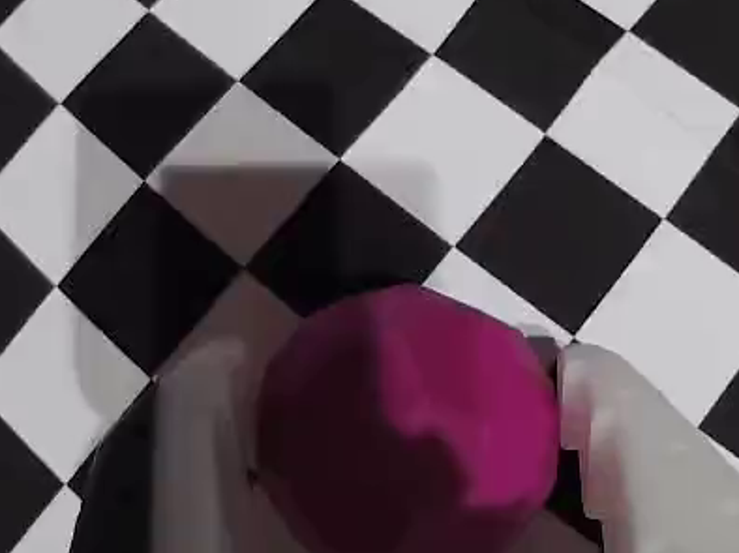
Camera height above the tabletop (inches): 5.2
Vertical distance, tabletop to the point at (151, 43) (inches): 0.0
